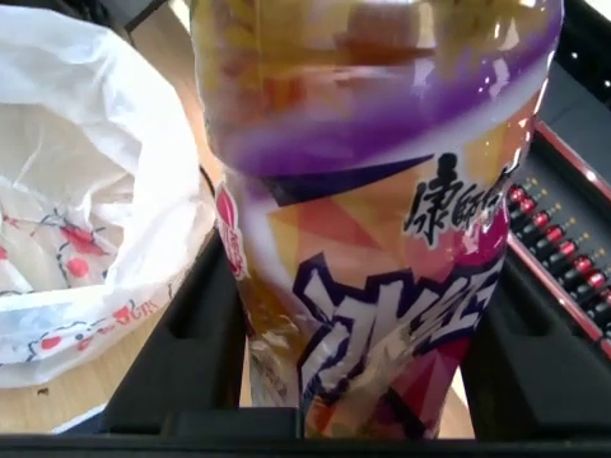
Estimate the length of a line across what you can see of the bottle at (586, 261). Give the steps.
Real span: about 20.2 cm
Opposite edges: (560, 284), (601, 248)
Span in the image = sqrt((601 - 560)^2 + (284 - 248)^2) = 55 px
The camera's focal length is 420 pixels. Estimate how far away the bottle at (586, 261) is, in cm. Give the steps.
Distance from the camera = focal length * real span / span in the image = 420 * 20.2 / 55 = 154.3 cm
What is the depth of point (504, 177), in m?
0.069
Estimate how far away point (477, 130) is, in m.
0.061
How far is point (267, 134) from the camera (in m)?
0.061
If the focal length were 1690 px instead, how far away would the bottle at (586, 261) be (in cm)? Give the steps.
Distance from the camera = focal length * real span / span in the image = 1690 * 20.2 / 55 = 620.7 cm
